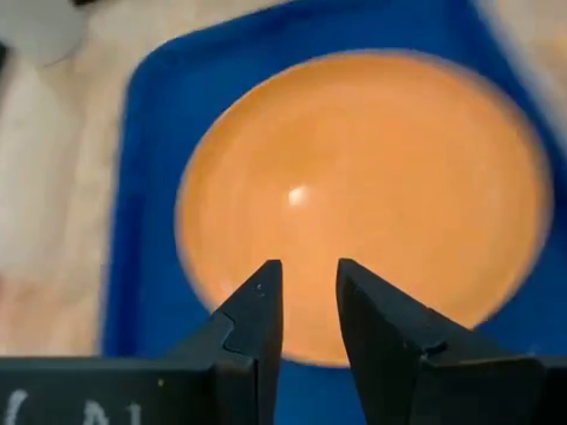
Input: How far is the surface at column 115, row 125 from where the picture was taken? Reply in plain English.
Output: The depth of the surface at column 115, row 125 is 43.5 cm.
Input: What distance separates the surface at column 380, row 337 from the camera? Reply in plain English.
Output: The surface at column 380, row 337 has a depth from the camera of 7.3 cm.
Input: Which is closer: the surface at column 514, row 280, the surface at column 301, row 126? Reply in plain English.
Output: The surface at column 514, row 280 and the surface at column 301, row 126 differ in depth, and the closer of them is the surface at column 514, row 280.
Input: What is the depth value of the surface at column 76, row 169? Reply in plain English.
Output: Seen from the camera, the surface at column 76, row 169 lies at a depth of 41.6 cm.
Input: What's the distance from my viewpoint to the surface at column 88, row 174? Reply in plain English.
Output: The surface at column 88, row 174 appears at a camera distance of 40.9 cm.
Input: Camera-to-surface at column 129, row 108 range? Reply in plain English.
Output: Relative to the camera, the surface at column 129, row 108 sits at a depth of 42.2 cm.
